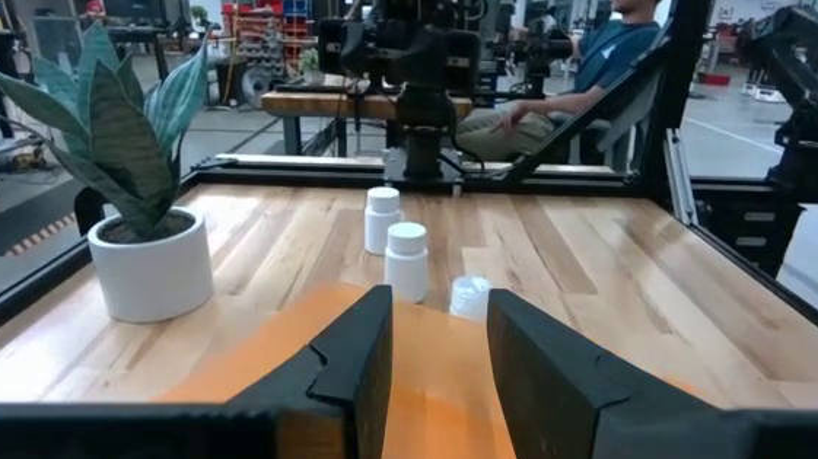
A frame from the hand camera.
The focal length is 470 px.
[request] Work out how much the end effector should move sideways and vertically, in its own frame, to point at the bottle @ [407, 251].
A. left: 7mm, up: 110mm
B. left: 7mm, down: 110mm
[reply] B
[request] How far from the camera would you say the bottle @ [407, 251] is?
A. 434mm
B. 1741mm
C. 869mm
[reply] A
